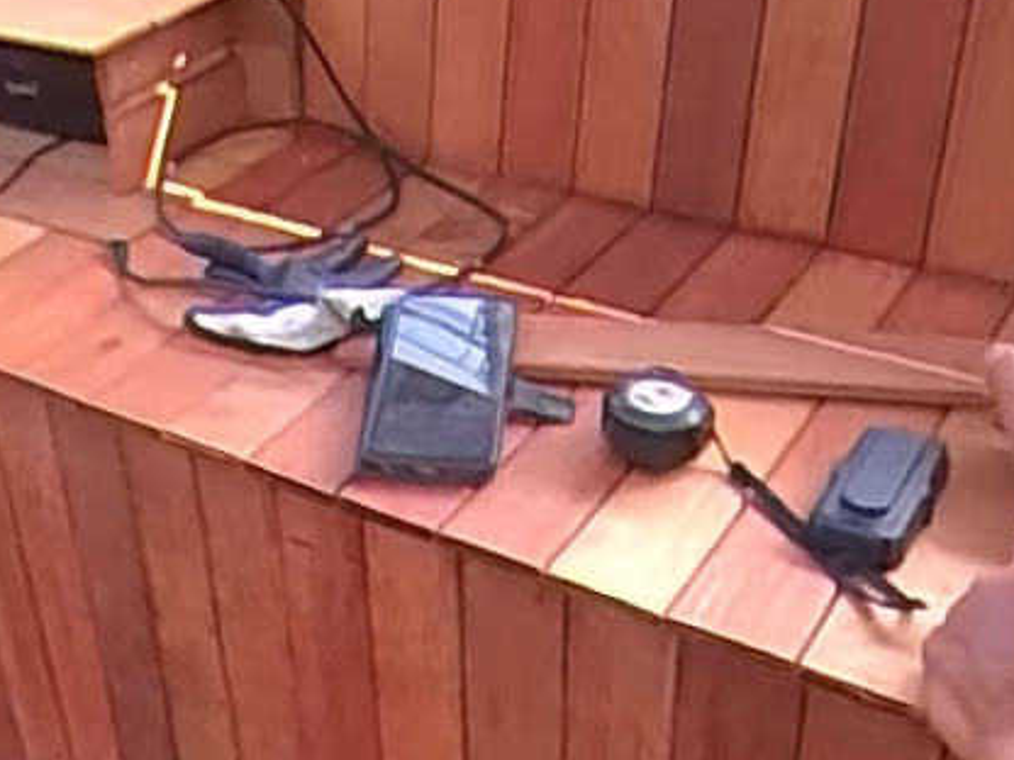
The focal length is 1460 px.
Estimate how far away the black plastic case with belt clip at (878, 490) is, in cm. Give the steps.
Endpoints: (926, 431), (837, 561)
Actual size ~ 8.5 cm
Size in the image = sqrt((926 - 837)**2 + (561 - 431)**2) = 158 px
Depth = focal length * actual size / size in the image = 1460 * 8.5 / 158 = 78.5 cm
